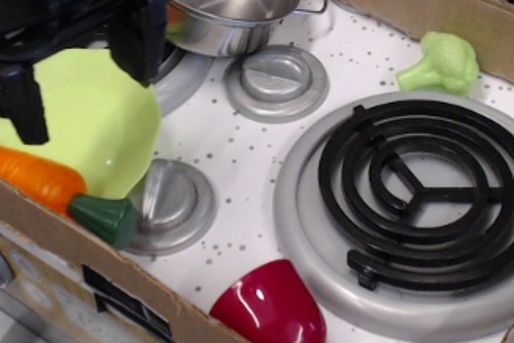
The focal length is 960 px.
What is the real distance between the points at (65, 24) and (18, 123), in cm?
4.4
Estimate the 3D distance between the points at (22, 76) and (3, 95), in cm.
1.0
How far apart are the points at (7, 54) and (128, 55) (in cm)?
7.2
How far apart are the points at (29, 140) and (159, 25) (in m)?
0.072
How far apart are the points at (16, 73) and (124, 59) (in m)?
0.075
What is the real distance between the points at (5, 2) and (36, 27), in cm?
2.1
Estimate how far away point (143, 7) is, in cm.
39.4
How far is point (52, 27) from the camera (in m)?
0.384
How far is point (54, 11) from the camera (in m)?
0.364
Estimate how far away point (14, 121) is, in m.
0.382
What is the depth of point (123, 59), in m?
0.434
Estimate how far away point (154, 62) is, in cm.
42.1
